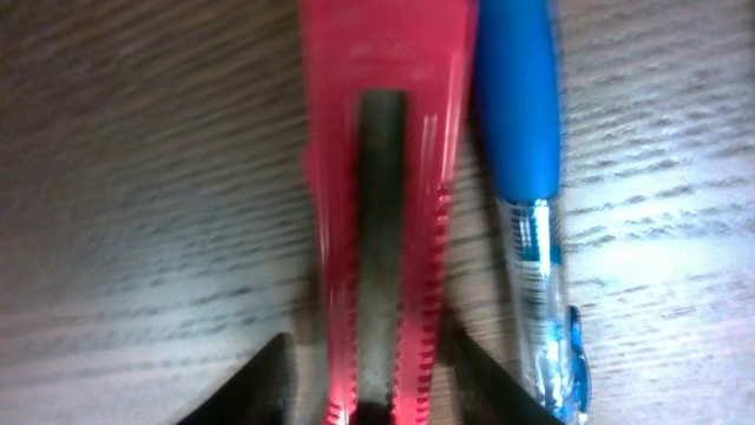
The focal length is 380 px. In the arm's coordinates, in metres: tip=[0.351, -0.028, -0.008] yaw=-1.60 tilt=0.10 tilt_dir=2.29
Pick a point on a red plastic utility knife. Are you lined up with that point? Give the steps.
Red plastic utility knife: pixel (389, 46)
Where the gripper would land: (373, 351)
Offset right in the image ≈ 0.003 m
Offset up in the image ≈ 0.071 m
Image right, in the arm's axes = (cos(yaw), sin(yaw)) = (cos(-1.60), sin(-1.60)) = (-0.029, -1.000)
Image up, in the arm's axes = (-sin(yaw), cos(yaw)) = (1.000, -0.029)
Move = offset right × image right + offset up × image up = 0.003 × (-0.029, -1.000) + 0.071 × (1.000, -0.029) = (0.071, -0.005) m
Goal = tip + move = (0.351, -0.028) + (0.071, -0.005) = (0.422, -0.033) m
Length of the move = √(0.071² + (-0.005)²) = 0.071 m
Lined up (within 0.02 m)? 0.071 ≥ 0.02, so no
